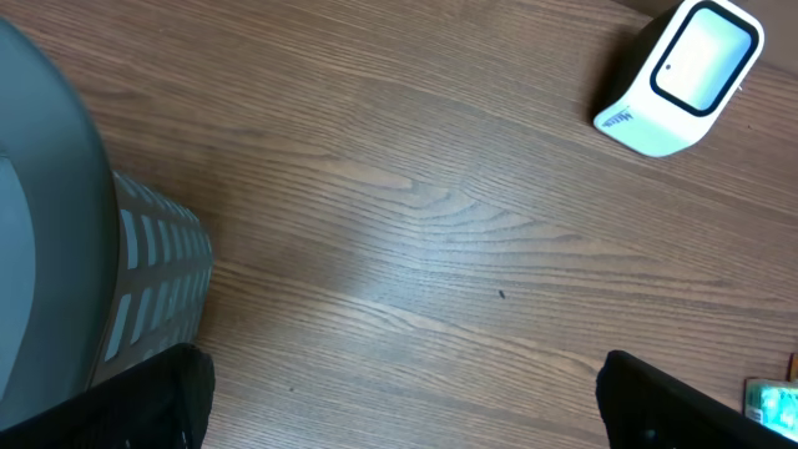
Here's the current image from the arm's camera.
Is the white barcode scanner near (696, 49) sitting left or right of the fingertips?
Right.
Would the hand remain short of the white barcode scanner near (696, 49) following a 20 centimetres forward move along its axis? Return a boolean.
True
